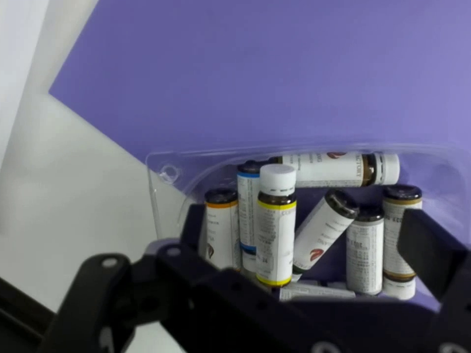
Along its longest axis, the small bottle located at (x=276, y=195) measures 7.8 cm.
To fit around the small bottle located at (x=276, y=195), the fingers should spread 2.3 cm.
